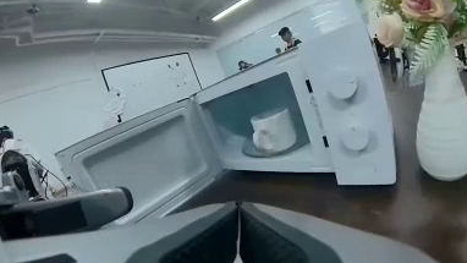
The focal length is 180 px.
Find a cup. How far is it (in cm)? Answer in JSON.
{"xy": [270, 127], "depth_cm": 40.7}
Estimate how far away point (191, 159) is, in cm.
48.6
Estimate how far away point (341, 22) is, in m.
4.272
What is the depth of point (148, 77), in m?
2.106
